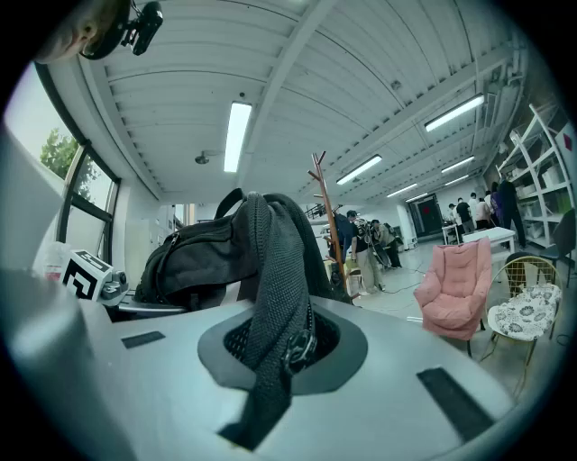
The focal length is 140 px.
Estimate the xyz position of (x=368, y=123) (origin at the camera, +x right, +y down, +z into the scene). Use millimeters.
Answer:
(1325, -1760, 1736)

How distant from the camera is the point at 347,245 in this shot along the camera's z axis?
0.710m

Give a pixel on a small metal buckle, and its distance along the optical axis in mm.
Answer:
(299, 346), 68 mm

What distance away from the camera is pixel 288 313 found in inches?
3.14

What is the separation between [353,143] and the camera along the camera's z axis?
2242 mm

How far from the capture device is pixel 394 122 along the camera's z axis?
1543mm

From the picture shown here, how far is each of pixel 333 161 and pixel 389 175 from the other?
2.110m

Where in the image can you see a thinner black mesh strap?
(275, 279)

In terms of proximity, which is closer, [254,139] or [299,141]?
[254,139]

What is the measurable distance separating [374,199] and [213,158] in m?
5.198

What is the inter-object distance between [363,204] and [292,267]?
5.294 meters

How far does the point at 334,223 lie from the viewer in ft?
2.451

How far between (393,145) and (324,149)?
1.582m

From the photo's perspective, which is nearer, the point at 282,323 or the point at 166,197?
the point at 282,323

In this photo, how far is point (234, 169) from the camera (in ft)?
6.665

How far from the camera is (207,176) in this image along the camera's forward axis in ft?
8.293

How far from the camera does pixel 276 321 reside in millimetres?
76

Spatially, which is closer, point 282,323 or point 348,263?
point 282,323

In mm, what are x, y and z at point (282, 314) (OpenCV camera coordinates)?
(-4, 55, 79)
